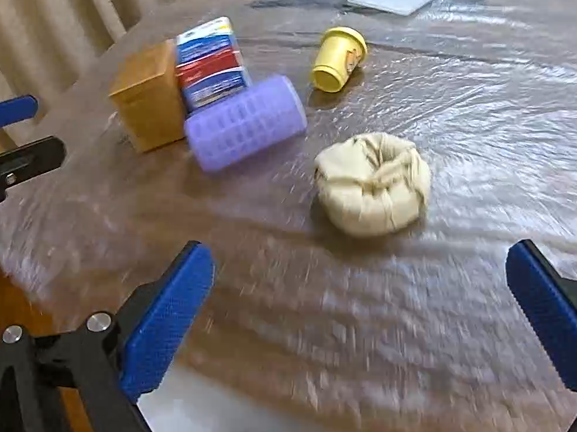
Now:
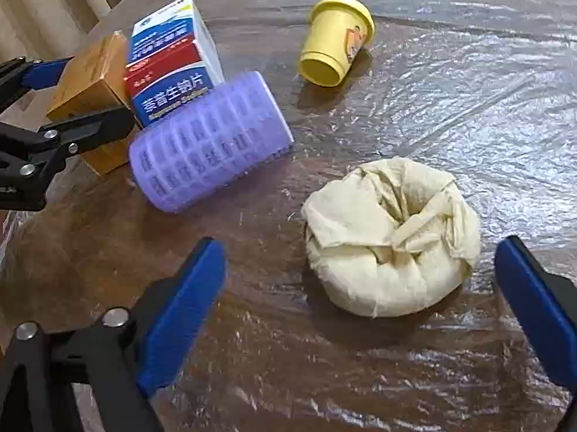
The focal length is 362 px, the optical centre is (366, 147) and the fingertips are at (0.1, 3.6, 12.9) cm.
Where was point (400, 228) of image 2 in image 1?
[377, 171]
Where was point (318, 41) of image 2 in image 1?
[325, 58]
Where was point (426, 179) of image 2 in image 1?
[396, 143]
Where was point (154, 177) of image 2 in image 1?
[205, 142]
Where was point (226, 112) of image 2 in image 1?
[260, 102]
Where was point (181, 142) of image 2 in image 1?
[228, 119]
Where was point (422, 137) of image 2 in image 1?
[397, 126]
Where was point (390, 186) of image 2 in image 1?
[372, 148]
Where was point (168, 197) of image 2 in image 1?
[213, 158]
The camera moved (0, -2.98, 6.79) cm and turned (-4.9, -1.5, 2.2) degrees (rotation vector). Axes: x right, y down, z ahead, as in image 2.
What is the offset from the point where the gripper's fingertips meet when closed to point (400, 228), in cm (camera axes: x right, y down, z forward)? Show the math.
Same point in image 1: (377, 171)
Lens distortion: small
With the camera's turn undone = (377, 171) rotated by (4.9, 1.5, -2.2) degrees = (387, 139)
Disparity in y = 139 - 228 = -89 px
Pixels from centre = 139 - 147 = -8 px
Depth = (focal length · move down - pixels from centre · move ahead) / disparity = (362 · (-2.98) - (-8) · 6.79) / (-89) = (-1078.76 - (-54.32)) / (-89) = -1024.44 / (-89) = 11.5 cm
Right of the camera = (x - centre x) · depth / focal length = (400 - 366) · 11.5 / 362 = 1.1 cm
Down from the camera = (y - centre y) · depth / focal length = (228 - 147) · 11.5 / 362 = 2.6 cm
From the fingertips = (right, down, depth) - fingertips = (1.1, 2.6, 11.5) - (0.1, 3.6, 12.9) = (1.0, -1.0, -1.4) cm
If I closed now, would that point be between the fingertips? maybe
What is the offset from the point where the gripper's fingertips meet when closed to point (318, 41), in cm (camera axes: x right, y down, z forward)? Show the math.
Same point in image 1: (325, 58)
Lens distortion: small
With the camera's turn undone = (325, 58) rotated by (4.9, 1.5, -2.2) degrees = (330, 26)
Disparity in y = 26 - 41 = -15 px
Pixels from centre = 26 - 147 = -121 px
Depth = (focal length · move down - pixels from centre · move ahead) / disparity = (362 · (-2.98) - (-121) · 6.79) / (-15) = (-1078.76 - (-821.59)) / (-15) = -257.17 / (-15) = 17.1 cm
Right of the camera ≈ -2.4 cm
Down from the camera ≈ -5.2 cm
From the fingertips = (right, down, depth) - fingertips = (-2.4, -5.2, 17.1) - (0.1, 3.6, 12.9) = (-2.5, -8.8, 4.2) cm
If I closed now, would that point be between the fingertips? no
